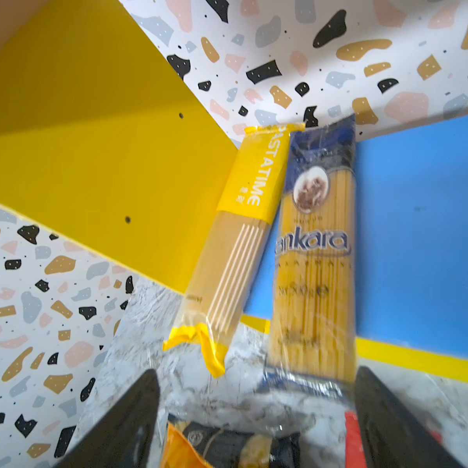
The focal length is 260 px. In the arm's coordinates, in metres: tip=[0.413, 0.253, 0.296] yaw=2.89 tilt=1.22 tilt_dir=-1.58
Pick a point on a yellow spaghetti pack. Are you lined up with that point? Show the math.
Yellow spaghetti pack: pixel (209, 316)
Where the gripper would land if lowered straight down: (362, 417)
Offset right in the image ~ -0.111 m
Offset up in the image ~ 0.080 m
Image right, in the arm's axes = (cos(yaw), sin(yaw)) = (cos(2.89), sin(2.89)) = (-0.969, 0.249)
Image up, in the arm's axes = (-sin(yaw), cos(yaw)) = (-0.249, -0.969)
Move = offset right * image right + offset up * image up = -0.111 * (-0.969, 0.249) + 0.080 * (-0.249, -0.969) = (0.088, -0.105) m
Target = tip + move = (0.413, 0.253) + (0.088, -0.105) = (0.501, 0.148) m
Length of the move = sqrt(0.088**2 + (-0.105)**2) = 0.137 m
Lined up (within 0.02 m)? 0.137 >= 0.02, so no
